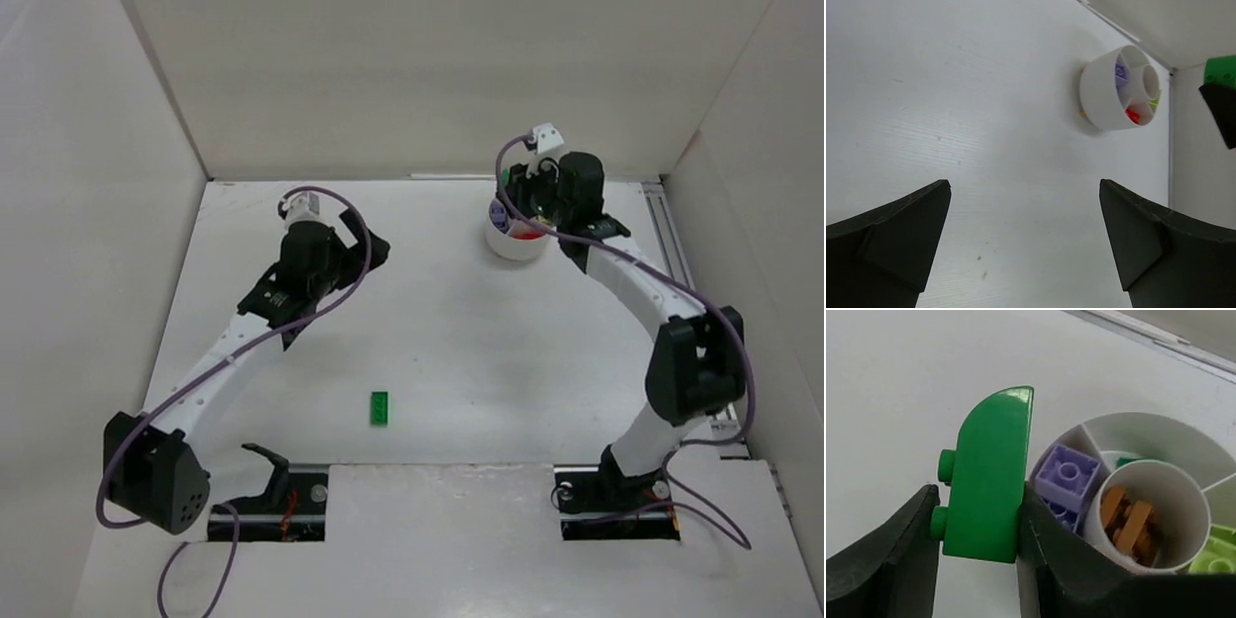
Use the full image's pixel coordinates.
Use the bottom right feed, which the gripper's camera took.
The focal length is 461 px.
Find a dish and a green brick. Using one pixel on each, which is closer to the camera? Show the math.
Dish: pixel (1160, 437), depth ≈ 30.5 cm
Green brick: pixel (987, 478), depth ≈ 12.1 cm
Depths: 12.1 < 30.5
Closer: green brick
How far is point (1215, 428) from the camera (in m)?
0.39
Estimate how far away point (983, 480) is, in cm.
12.1
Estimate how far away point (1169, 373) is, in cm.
41.8
